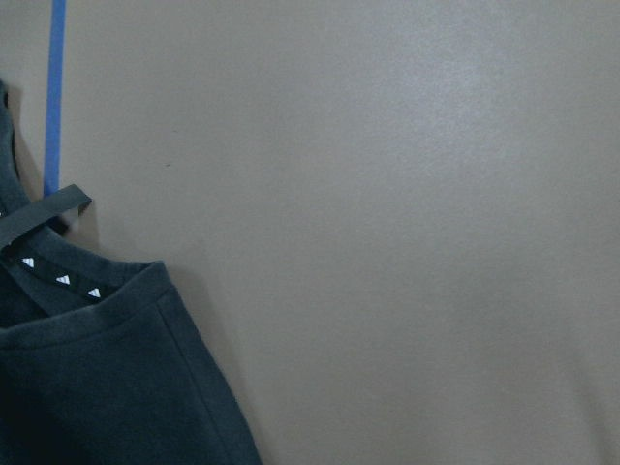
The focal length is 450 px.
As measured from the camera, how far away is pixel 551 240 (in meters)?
0.221

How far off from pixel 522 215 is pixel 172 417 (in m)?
0.202

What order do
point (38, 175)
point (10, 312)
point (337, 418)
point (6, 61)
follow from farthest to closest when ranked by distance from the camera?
point (6, 61) → point (38, 175) → point (10, 312) → point (337, 418)

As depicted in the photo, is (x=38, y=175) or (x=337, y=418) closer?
(x=337, y=418)

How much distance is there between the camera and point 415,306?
0.735 ft

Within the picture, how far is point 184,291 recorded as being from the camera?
243 mm

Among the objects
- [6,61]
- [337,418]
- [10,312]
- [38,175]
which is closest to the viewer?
[337,418]

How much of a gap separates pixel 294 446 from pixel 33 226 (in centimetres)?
18.5

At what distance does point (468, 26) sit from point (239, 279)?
0.627ft

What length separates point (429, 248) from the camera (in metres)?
0.229

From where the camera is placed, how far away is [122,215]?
0.259m

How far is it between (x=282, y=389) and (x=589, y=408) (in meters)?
0.142

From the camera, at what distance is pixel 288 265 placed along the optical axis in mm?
238

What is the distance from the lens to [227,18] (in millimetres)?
278

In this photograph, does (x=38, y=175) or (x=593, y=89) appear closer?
(x=593, y=89)

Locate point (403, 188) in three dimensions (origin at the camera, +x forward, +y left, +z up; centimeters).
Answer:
(23.8, -4.9, 2.3)

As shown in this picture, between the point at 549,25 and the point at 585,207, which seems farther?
the point at 549,25

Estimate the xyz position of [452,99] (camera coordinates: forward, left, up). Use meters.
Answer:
(0.245, -0.078, 0.072)

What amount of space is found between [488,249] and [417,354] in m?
0.063

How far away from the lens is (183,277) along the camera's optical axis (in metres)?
0.245

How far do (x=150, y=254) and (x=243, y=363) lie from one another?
0.081 metres

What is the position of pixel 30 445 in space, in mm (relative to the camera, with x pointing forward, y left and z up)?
(229, 145, -110)

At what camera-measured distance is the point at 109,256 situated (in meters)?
0.255
